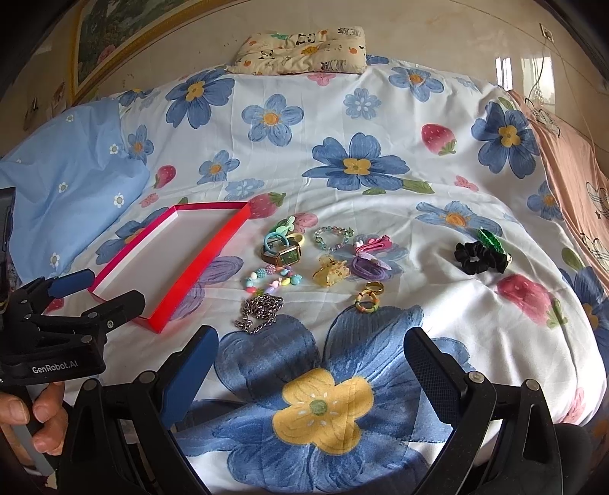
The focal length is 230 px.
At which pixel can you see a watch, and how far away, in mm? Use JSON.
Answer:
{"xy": [284, 255], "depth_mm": 324}

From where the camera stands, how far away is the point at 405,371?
0.557 ft

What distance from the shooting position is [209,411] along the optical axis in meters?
0.156

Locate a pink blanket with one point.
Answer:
(571,164)

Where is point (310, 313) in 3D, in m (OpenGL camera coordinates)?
(0.001, -0.055, -0.240)

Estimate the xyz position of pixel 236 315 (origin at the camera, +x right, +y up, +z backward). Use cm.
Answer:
(-8.3, -6.2, -25.3)

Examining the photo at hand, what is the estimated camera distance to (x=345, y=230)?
378 mm

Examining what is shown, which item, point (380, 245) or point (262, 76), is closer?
point (380, 245)

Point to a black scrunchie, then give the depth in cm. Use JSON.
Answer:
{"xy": [480, 257], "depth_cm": 26.9}

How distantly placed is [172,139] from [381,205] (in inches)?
28.79

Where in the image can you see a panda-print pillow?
(305, 50)

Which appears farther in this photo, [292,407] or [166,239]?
[166,239]

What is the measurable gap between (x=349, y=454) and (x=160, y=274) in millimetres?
354

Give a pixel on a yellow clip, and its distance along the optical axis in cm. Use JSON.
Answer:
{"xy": [330, 270], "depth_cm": 27.3}

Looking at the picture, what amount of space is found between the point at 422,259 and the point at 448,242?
64 millimetres

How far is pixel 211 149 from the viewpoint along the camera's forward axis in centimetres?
65.4

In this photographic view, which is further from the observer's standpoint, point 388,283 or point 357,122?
point 357,122

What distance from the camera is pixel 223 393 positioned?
169 millimetres

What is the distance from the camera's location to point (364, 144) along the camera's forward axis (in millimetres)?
613

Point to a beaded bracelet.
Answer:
[272,280]

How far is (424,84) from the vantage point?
0.506 meters

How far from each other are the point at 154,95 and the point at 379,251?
979 millimetres

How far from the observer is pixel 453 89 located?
19.27 inches
